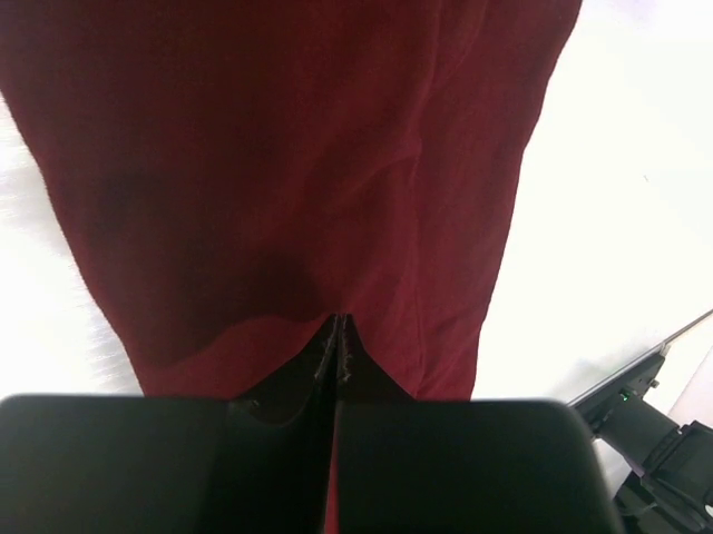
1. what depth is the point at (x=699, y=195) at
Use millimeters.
The camera is 356 mm from the point at (x=699, y=195).
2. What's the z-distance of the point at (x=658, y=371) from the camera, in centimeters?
Close to 52.3 cm.
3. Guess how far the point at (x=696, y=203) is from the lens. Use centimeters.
The point at (x=696, y=203) sits about 36.1 cm away.
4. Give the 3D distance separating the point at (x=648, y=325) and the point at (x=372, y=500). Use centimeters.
52.3 cm
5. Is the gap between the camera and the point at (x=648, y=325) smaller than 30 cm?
no
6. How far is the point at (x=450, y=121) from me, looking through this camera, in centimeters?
It's roughly 16.4 cm from the lens.
